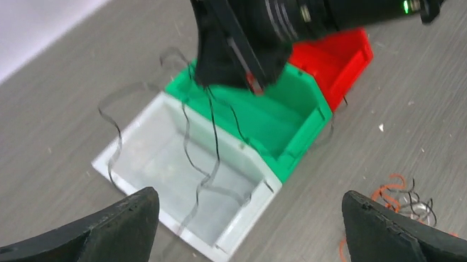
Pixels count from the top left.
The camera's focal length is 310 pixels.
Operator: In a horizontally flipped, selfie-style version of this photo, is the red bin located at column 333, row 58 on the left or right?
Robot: Left
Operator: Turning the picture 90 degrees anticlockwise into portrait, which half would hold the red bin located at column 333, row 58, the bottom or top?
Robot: Top
